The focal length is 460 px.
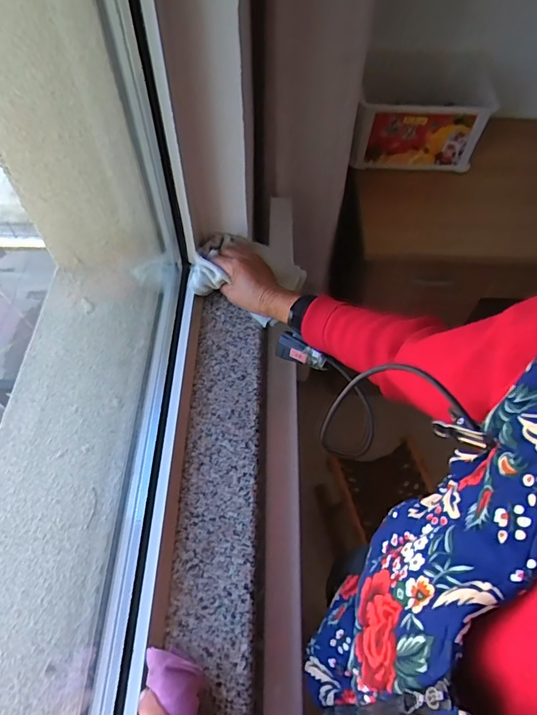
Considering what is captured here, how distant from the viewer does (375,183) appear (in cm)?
112.7

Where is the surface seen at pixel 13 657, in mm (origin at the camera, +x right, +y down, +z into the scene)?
(-262, 309, 474)

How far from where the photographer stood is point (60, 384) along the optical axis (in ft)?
2.13

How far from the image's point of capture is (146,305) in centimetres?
68.7

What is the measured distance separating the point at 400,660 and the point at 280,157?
2.746 feet

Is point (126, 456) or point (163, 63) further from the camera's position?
point (126, 456)

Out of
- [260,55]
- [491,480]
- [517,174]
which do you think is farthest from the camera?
[517,174]

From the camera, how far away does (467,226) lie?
1.05 m

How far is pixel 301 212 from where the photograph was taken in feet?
3.21

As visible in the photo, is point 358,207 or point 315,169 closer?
point 315,169

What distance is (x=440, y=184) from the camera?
1114 mm

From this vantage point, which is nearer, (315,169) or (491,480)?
(491,480)

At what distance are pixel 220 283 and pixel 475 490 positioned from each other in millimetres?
468

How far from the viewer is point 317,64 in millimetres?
721

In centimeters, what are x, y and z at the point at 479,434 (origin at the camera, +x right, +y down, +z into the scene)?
(14.0, 5.1, 30.7)

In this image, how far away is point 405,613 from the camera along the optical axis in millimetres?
263

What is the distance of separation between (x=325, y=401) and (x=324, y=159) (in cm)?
70.0

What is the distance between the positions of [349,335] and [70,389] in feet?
1.29

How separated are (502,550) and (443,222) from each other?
0.96 metres

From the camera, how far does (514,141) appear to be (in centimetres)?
118.0

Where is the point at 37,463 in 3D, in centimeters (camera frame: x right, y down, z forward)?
(-29.5, 13.6, 59.0)

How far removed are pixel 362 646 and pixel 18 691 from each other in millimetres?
374

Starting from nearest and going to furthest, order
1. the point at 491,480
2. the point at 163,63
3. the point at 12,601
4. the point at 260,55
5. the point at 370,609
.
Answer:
the point at 491,480 < the point at 370,609 < the point at 163,63 < the point at 12,601 < the point at 260,55
